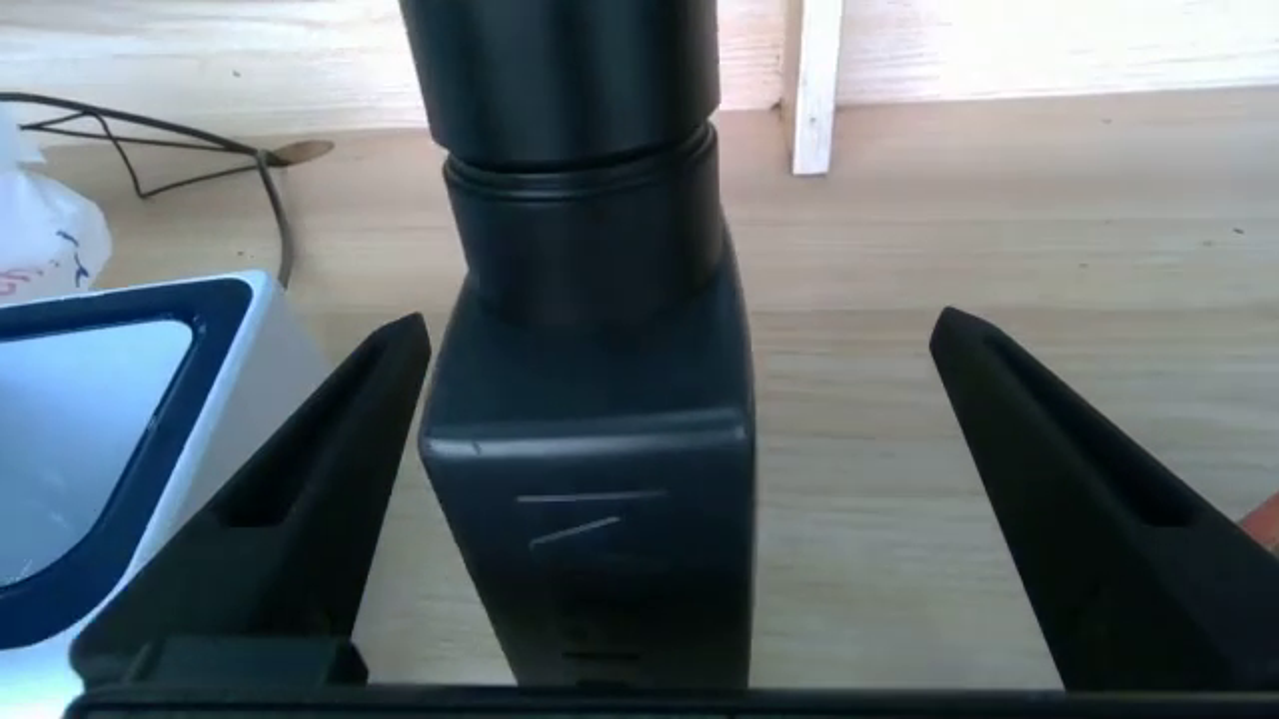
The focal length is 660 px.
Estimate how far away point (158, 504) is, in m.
0.12
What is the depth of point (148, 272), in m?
0.34
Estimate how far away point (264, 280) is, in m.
0.17
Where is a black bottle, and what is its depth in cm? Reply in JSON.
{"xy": [590, 400], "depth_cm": 6.6}
